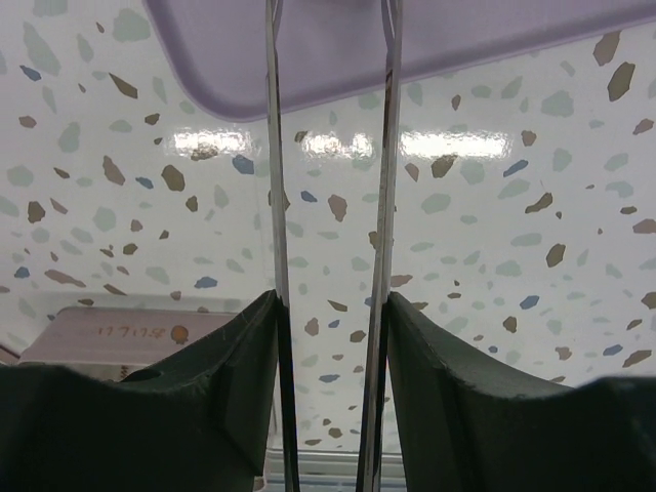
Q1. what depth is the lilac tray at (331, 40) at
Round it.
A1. 9 inches

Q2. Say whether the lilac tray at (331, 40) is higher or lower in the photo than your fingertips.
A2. higher

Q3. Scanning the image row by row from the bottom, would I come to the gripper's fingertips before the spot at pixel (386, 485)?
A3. no

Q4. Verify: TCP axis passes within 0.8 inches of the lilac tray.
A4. no

